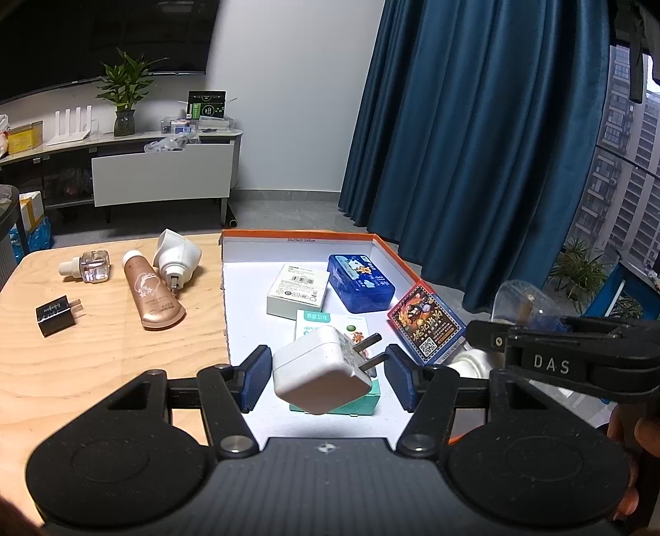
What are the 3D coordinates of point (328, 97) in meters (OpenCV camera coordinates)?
(-0.007, -1.068, 1.546)

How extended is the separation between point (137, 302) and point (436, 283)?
1234 millimetres

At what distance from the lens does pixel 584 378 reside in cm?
8.9

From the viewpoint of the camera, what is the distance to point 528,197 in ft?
2.93

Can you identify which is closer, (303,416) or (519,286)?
(519,286)

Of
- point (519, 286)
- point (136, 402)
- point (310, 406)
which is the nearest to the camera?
point (136, 402)

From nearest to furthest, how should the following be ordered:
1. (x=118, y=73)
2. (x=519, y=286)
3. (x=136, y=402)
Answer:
(x=136, y=402) → (x=519, y=286) → (x=118, y=73)

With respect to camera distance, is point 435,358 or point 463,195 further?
point 463,195

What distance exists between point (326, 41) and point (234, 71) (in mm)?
533

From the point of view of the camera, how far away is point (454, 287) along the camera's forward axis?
1.31 meters

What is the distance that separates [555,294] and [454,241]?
968 mm

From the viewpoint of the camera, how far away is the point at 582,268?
4.676 ft

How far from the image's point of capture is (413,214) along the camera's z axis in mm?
1362

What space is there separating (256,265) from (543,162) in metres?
0.99

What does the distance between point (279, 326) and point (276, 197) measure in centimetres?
162.2

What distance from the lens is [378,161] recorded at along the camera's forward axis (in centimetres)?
153.0

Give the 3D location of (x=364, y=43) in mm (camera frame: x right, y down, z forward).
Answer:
(202, -1403, 1391)

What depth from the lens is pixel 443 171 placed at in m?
1.21

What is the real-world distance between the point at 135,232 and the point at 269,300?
4.074 feet

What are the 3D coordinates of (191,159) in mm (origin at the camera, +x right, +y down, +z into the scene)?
(-557, -494, 1074)

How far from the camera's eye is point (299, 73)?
1408mm

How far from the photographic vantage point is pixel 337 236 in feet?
1.46

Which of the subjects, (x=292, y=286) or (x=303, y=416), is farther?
(x=292, y=286)
